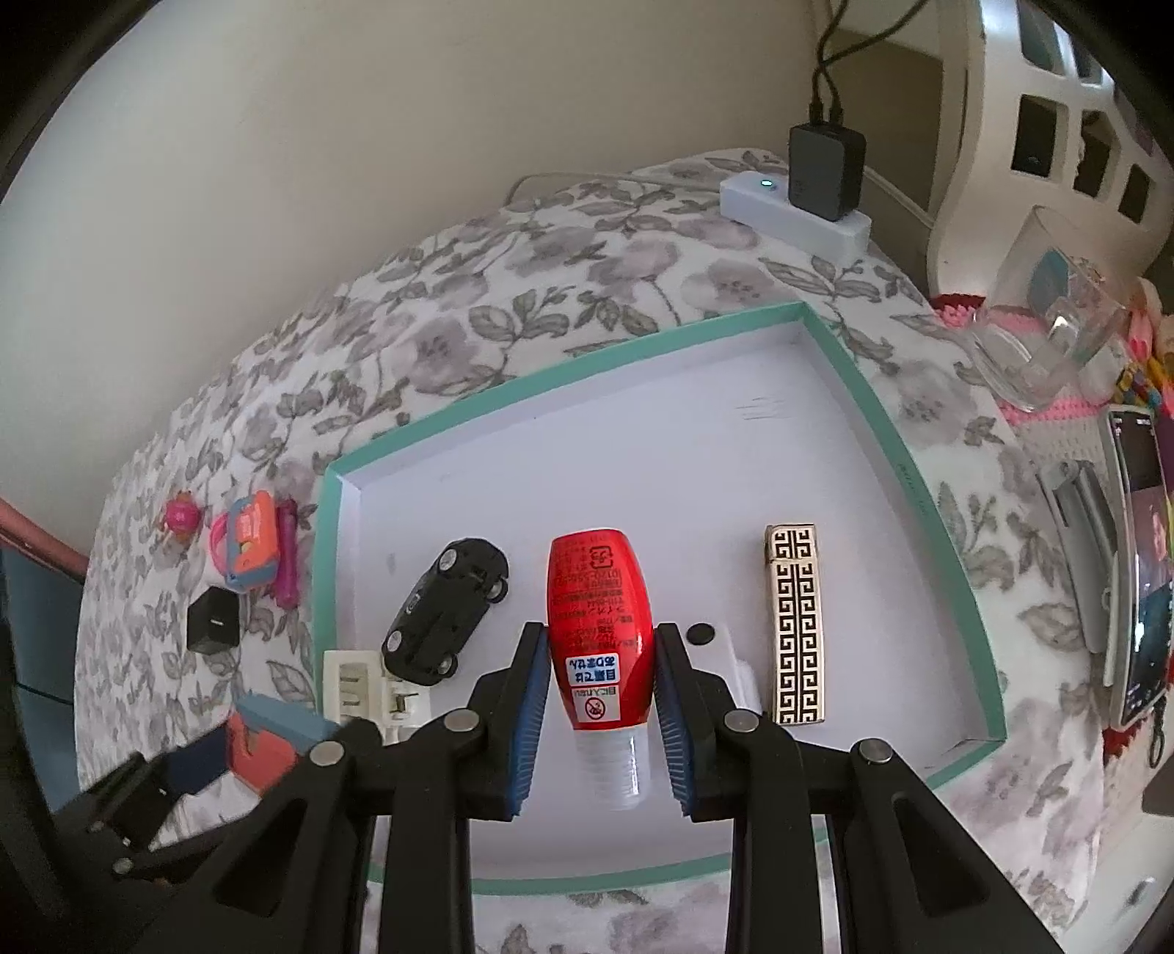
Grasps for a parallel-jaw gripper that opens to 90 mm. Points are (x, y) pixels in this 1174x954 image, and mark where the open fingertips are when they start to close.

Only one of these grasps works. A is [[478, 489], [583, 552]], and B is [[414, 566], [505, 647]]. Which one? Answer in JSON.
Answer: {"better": "B", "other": "misses"}

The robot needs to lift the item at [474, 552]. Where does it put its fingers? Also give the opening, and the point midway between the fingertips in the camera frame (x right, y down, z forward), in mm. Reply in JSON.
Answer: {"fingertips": [[425, 561], [473, 689]], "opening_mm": 72, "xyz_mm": [-71, 49, 202]}

